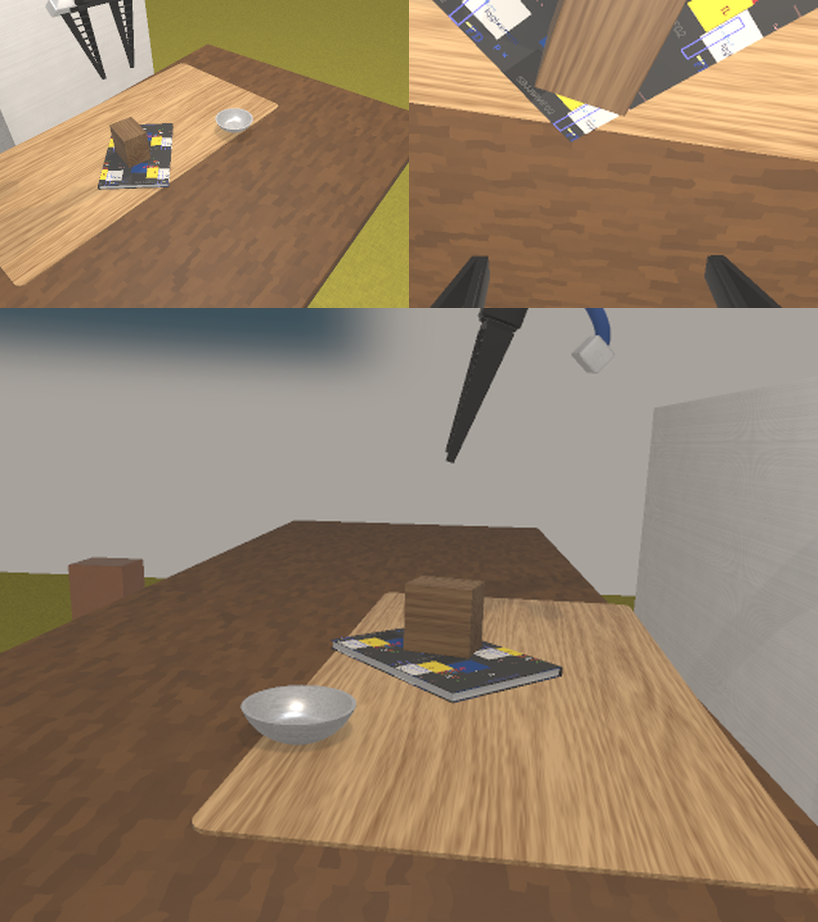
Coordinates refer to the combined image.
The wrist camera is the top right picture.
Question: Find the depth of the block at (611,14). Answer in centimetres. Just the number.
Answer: 22

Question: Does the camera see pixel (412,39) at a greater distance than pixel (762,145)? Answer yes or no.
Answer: No.

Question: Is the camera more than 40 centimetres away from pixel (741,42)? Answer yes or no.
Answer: No.

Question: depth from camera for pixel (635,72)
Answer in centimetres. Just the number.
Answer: 24

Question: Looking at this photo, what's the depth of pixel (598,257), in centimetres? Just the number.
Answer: 47

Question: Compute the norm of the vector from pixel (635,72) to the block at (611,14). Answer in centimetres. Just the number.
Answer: 3

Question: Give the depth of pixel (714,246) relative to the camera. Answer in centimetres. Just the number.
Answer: 45

